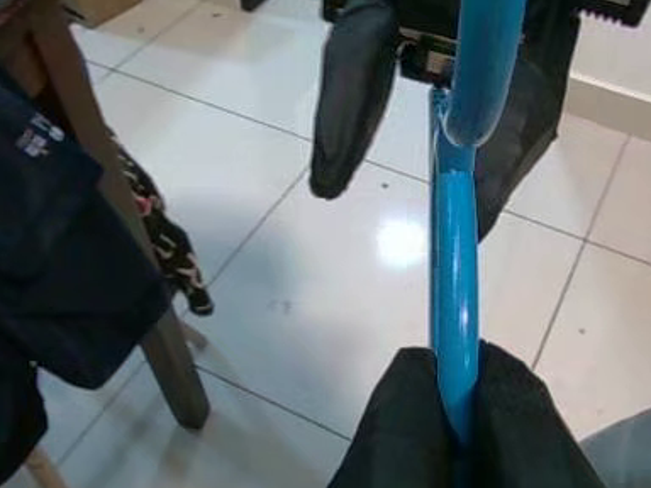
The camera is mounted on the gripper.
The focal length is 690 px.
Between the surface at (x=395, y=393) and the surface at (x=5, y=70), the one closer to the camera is the surface at (x=395, y=393).
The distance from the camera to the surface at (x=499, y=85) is 0.087 m.
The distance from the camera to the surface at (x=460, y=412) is 0.082 m.
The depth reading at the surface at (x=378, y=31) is 0.169 m.
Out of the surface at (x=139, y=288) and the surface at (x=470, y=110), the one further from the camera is the surface at (x=139, y=288).
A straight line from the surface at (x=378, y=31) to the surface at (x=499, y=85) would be 0.088 m long.
